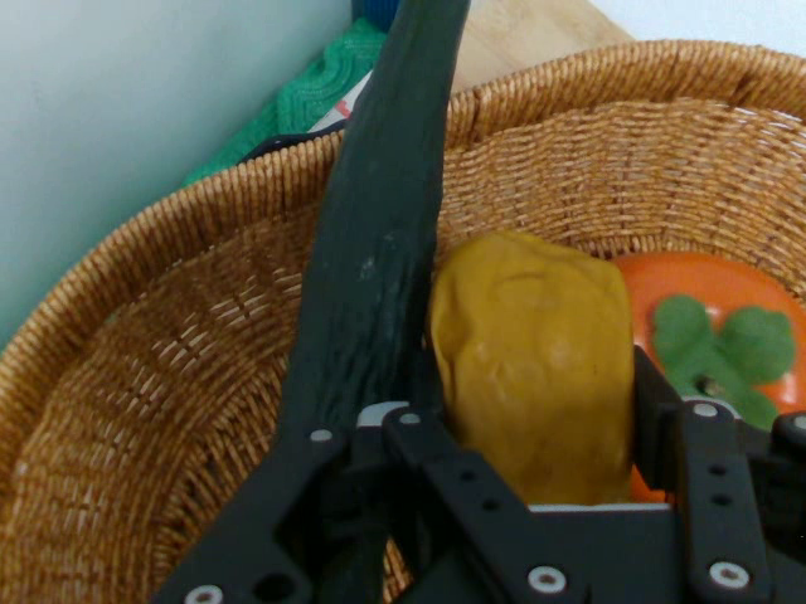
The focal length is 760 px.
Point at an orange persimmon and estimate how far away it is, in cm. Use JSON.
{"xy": [719, 329], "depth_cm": 22.2}
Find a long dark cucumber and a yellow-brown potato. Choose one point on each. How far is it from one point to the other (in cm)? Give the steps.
Long dark cucumber: at (378, 240), depth ≈ 20.3 cm
Yellow-brown potato: at (535, 360), depth ≈ 16.2 cm
Offset in the image plane ≈ 4.5 cm
Depth offset = 20.3 − 16.2 = 4.1 cm
Distance = √(offset in the image plane² + depth offset²) = √(4.5² + 4.1²) = 6.1 cm
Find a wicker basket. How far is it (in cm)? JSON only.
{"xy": [163, 365], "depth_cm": 25.6}
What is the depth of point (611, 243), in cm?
29.6
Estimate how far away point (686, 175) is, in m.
0.28
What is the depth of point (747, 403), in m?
0.22
